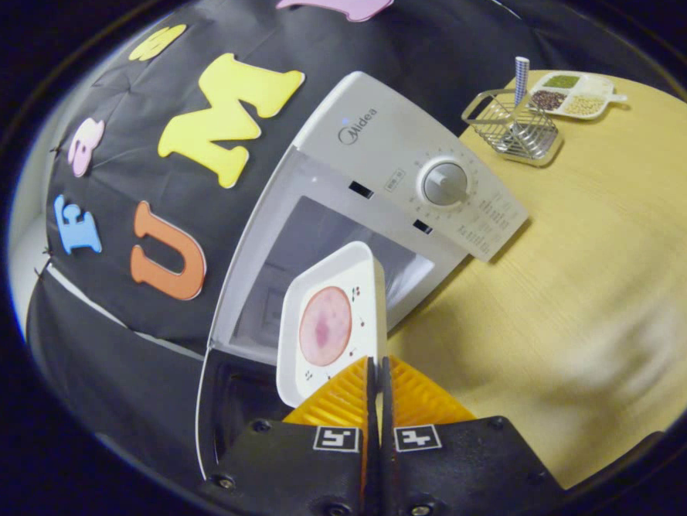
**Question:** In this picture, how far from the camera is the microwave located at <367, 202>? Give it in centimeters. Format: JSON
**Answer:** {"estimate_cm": 22.1}

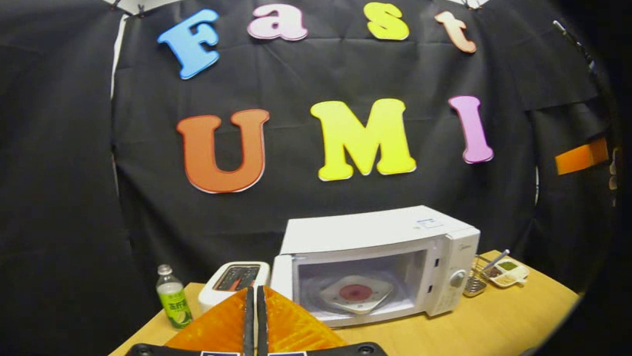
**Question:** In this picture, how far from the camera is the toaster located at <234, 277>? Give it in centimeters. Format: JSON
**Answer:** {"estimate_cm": 46.9}

